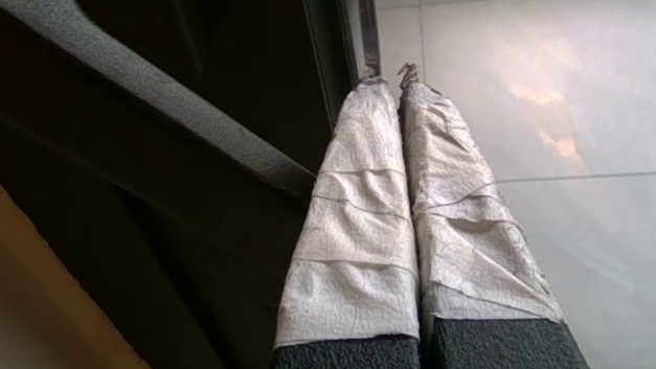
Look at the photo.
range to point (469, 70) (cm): 153
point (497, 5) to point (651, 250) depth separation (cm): 43
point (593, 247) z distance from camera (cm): 123
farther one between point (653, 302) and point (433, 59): point (433, 59)
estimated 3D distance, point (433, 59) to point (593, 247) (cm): 58
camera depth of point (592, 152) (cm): 135
